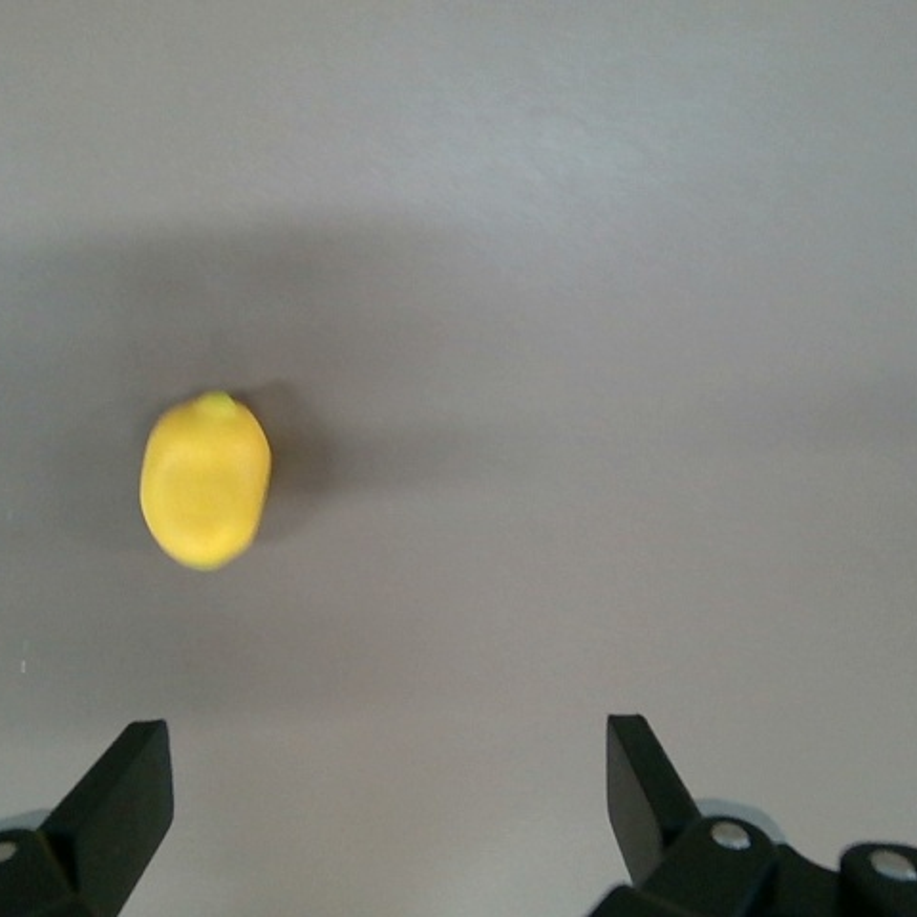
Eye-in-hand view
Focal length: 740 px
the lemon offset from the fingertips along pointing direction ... 20.2 centimetres
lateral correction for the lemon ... left
